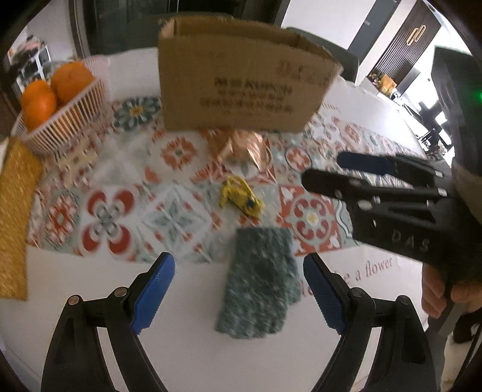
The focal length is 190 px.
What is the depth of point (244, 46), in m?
0.144
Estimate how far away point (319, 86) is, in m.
0.200
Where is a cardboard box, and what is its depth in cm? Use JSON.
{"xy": [226, 72], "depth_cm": 17.6}
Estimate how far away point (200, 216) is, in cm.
22.2
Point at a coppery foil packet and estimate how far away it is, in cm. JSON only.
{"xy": [240, 146], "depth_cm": 22.9}
